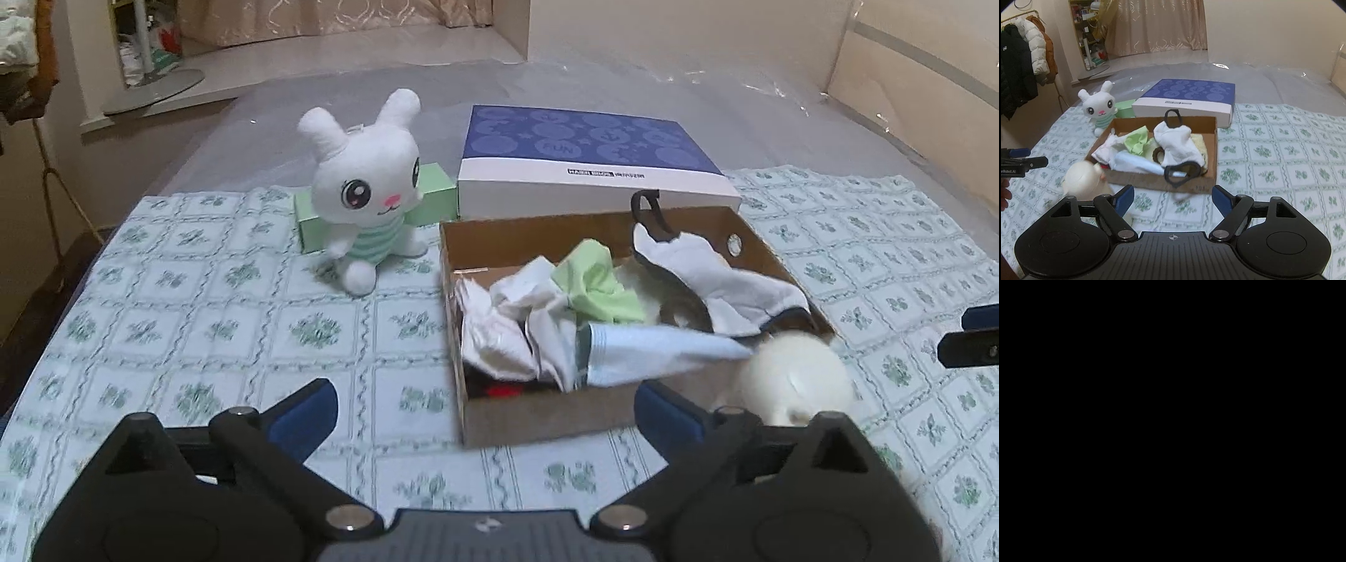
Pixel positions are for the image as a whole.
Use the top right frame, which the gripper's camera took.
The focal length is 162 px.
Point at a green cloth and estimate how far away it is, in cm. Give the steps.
Location: (1136, 142)
Edges: (1127, 149), (1148, 138)
Size in the image = √((1148 − 1127)² + (149 − 138)²) = 24 px
Actual size ≈ 6.2 cm
Depth = focal length × actual size ÷ size in the image = 162 × 6.2 ÷ 24 = 41.9 cm
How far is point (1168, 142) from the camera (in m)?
0.356
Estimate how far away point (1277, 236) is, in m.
0.048
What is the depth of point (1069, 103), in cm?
149.8
